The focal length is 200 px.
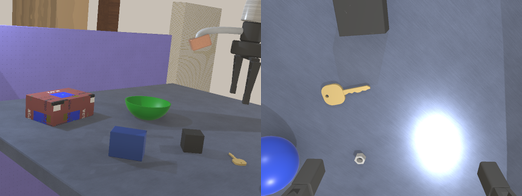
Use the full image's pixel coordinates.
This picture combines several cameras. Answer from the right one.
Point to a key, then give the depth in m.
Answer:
[338, 93], 0.229 m

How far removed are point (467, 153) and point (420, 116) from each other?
0.085m

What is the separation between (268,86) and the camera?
0.774 ft

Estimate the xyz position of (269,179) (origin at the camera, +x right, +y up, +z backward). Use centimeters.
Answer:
(-12.7, -8.5, -21.4)

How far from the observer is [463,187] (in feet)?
0.923

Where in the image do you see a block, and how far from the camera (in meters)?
(361, 17), 0.160 meters

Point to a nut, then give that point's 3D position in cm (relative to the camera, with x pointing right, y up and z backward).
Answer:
(359,160), at (-4.2, -8.5, -26.9)

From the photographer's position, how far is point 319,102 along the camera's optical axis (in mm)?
240

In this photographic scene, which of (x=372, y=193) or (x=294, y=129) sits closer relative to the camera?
(x=294, y=129)

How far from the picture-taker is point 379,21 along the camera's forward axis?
160 mm

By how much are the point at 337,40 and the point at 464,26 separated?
0.429 feet

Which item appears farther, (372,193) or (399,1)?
(372,193)

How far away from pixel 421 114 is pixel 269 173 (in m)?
0.176

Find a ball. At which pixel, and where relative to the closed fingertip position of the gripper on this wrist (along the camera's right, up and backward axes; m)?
(264, 166), offset (-0.137, -0.027, -0.088)

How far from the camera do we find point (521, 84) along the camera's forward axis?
211 millimetres

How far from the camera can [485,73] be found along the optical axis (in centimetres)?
21.0

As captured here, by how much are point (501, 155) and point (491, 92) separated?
0.096 meters

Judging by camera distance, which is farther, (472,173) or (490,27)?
(472,173)

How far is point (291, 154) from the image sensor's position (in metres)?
0.235

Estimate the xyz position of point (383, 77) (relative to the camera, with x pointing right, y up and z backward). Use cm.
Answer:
(-0.8, 2.3, -22.1)

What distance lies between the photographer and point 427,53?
0.206 meters
